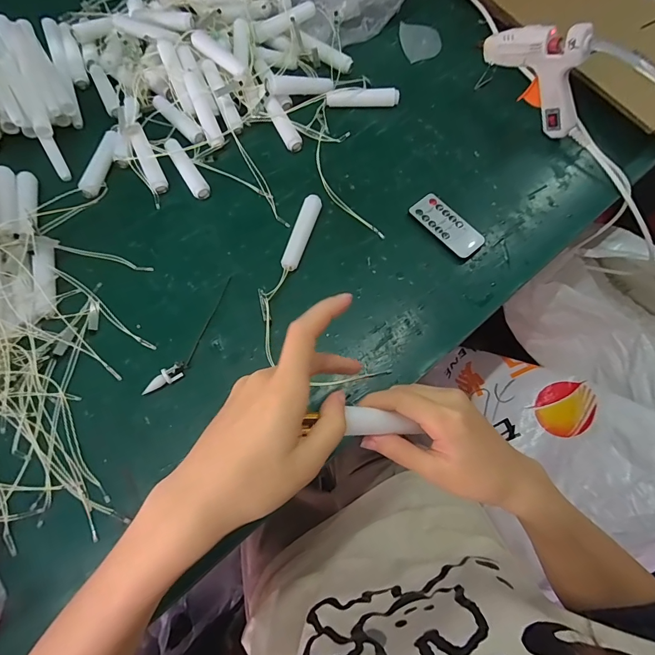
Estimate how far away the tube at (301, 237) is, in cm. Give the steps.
Opposite edges: (316, 195), (286, 271)
Real size parallel to the image plane ≈ 8.7 cm
Apparent size = √((316 − 286)² + (271 − 195)²) = 82 px
Focal length ≈ 390 px
Depth = focal length × real size / apparent size = 390 × 8.7 / 82 = 41.4 cm
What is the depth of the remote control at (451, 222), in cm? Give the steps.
Opposite edges: (418, 201), (476, 251)
Real size parallel to the image plane ≈ 8.4 cm
Apparent size = √((476 − 418)² + (251 − 201)²) = 77 px
Depth = focal length × real size / apparent size = 390 × 8.4 / 77 = 42.5 cm
